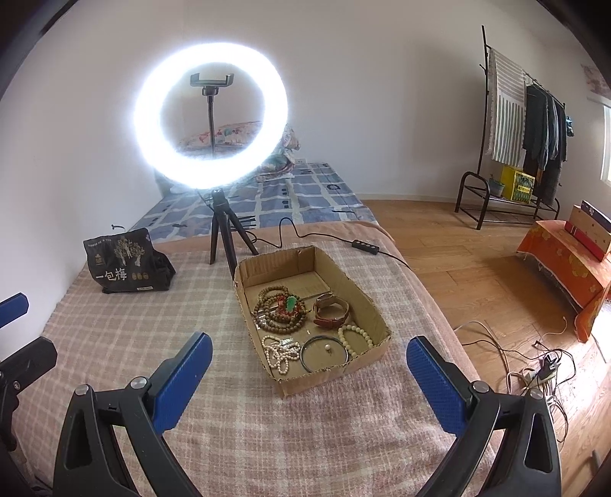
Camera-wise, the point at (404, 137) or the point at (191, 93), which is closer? That would be the point at (191, 93).
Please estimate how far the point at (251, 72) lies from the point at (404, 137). About 1656 mm apart.
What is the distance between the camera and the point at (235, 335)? Approximately 363 mm.
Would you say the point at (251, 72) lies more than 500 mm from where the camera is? no
